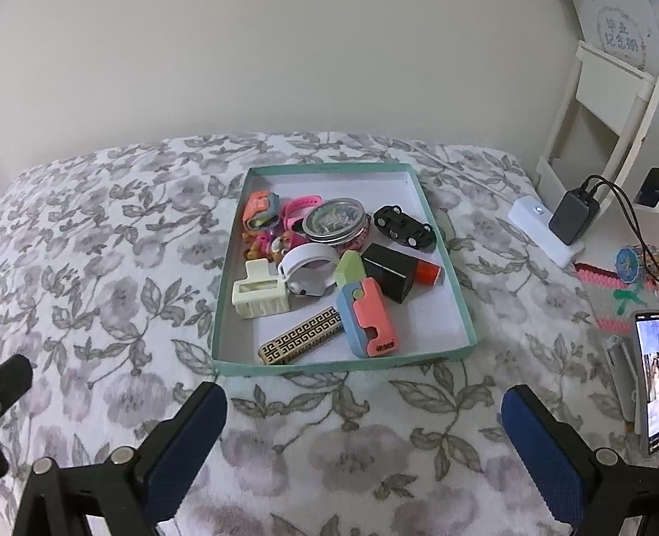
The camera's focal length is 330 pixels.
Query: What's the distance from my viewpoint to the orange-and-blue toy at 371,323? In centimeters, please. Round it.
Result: 28
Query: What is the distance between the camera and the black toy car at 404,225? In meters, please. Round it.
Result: 0.37
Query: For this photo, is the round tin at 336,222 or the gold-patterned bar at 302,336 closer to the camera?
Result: gold-patterned bar
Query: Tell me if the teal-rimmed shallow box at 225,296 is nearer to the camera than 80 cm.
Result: Yes.
